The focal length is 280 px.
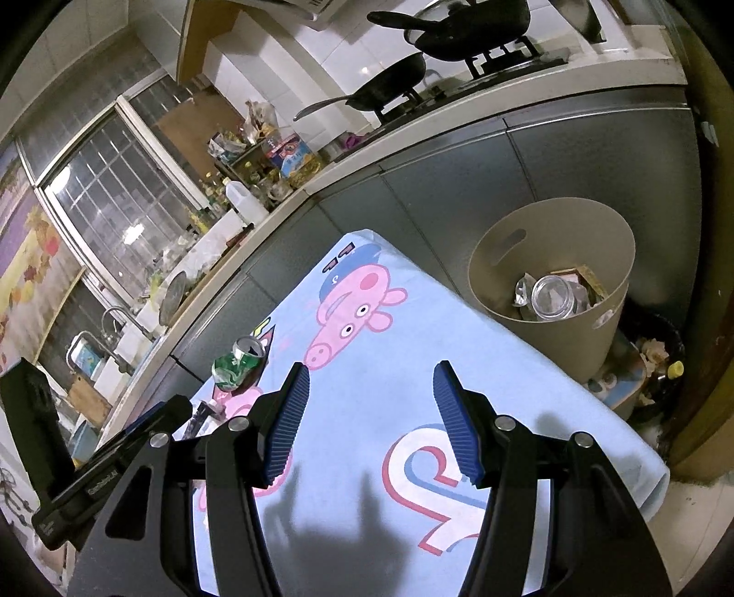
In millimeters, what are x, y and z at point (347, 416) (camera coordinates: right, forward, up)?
(-23, 268, -117)

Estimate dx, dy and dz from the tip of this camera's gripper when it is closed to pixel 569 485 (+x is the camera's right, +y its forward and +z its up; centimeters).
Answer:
(5.4, -7.9, -1.4)

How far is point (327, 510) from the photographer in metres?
0.201

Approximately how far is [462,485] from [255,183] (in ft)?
4.747

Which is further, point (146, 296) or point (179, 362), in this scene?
point (146, 296)

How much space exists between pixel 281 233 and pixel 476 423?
99.1 centimetres

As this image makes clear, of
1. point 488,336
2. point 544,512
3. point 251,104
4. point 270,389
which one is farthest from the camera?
point 251,104

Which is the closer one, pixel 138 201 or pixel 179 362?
pixel 179 362

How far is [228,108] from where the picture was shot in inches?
49.73

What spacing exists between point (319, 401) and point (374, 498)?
13.8cm

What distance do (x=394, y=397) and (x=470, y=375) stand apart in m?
0.074

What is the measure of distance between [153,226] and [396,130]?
150.1cm

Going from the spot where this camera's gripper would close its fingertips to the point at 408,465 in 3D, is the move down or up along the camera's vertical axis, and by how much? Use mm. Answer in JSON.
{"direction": "down", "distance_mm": 95}

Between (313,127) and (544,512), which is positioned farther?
(313,127)

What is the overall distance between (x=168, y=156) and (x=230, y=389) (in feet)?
4.849

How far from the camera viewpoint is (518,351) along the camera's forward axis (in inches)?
7.81

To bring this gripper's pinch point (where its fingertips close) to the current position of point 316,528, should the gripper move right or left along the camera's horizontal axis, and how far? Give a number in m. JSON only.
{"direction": "left", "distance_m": 0.050}

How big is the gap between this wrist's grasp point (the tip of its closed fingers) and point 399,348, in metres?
0.160

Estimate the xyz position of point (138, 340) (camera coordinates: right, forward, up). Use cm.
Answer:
(-115.1, 104.6, -19.9)

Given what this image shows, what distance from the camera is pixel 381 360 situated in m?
0.291

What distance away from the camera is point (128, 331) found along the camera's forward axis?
3.372 ft

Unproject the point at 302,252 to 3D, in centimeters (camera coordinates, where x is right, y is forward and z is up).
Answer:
(-24.9, 101.6, 17.5)

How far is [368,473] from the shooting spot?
0.688 ft

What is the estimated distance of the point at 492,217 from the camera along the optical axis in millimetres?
590

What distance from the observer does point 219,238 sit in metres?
1.221

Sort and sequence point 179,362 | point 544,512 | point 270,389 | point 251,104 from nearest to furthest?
point 544,512 → point 270,389 → point 179,362 → point 251,104

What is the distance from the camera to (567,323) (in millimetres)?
209
